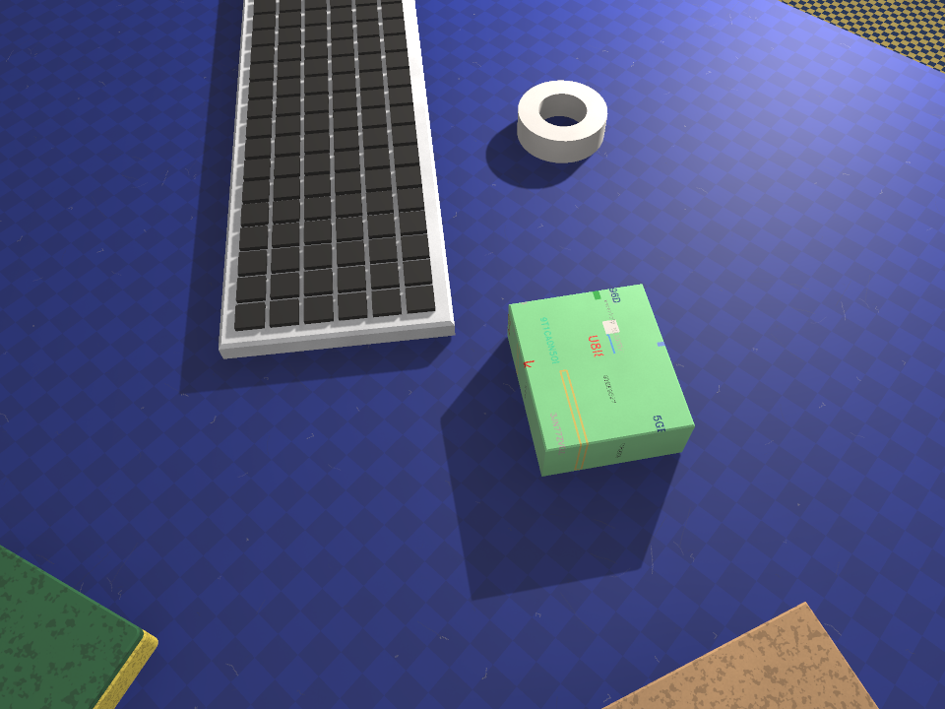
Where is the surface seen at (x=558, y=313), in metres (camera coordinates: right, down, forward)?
(0.046, -0.022, 0.409)

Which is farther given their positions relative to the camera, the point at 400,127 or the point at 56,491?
the point at 400,127

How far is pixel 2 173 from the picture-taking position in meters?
0.51

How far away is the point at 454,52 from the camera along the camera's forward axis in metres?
0.57

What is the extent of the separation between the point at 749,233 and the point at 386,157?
232 mm

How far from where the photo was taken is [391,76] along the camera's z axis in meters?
0.53

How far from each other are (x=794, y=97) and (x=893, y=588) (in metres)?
0.34

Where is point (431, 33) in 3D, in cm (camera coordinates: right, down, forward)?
(-3.1, -24.3, 58.6)

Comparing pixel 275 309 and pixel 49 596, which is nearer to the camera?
pixel 49 596

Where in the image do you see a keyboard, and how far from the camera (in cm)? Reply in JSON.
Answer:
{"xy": [332, 183], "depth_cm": 48.5}

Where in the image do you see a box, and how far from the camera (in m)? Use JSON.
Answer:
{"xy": [597, 380], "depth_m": 0.387}

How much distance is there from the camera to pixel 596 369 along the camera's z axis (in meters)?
0.39

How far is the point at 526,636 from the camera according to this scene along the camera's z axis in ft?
1.16

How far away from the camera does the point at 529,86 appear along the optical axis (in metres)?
0.55

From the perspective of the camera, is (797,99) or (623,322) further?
(797,99)

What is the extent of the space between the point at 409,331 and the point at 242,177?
160 mm

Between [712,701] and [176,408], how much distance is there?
11.81 inches

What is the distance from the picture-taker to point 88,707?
31.7cm

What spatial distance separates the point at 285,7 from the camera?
578 millimetres
